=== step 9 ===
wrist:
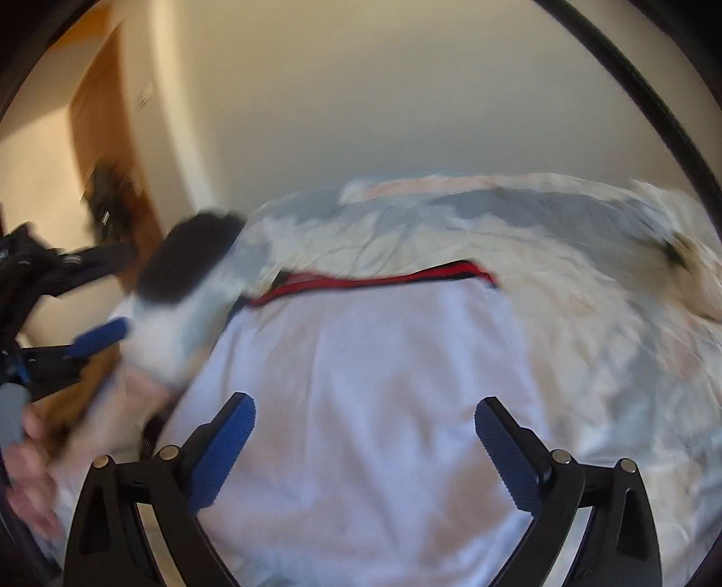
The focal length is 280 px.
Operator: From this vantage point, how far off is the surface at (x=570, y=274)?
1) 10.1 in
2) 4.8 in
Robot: 1)
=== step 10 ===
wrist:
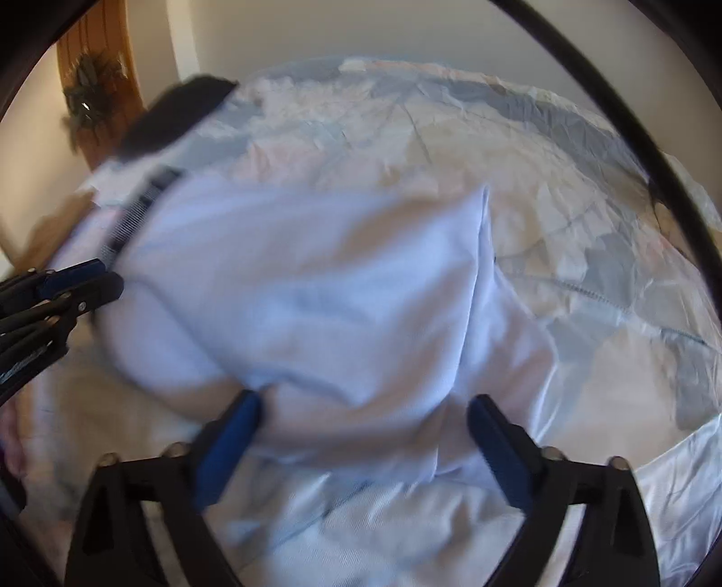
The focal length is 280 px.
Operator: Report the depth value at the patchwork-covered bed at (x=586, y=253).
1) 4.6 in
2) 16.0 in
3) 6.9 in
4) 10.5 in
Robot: 3)
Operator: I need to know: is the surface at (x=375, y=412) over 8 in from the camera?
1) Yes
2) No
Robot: 2)
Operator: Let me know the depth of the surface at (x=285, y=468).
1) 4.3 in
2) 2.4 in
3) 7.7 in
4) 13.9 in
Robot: 1)
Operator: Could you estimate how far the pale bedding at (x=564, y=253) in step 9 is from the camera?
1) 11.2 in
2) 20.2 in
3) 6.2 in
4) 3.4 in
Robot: 1)
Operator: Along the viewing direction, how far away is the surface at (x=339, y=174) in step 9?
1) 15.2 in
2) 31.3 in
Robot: 2)
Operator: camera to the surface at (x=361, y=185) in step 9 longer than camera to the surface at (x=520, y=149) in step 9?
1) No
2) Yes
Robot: 1)
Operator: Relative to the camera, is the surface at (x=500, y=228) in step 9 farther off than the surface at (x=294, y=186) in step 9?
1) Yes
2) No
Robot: 2)
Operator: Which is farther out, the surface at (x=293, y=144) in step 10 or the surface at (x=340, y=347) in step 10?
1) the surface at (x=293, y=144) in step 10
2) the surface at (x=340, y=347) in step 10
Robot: 1)
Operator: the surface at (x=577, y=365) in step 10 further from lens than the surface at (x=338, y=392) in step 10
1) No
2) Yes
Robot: 2)
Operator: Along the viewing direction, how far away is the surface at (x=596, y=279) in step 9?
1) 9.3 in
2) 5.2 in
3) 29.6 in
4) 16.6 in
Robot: 1)
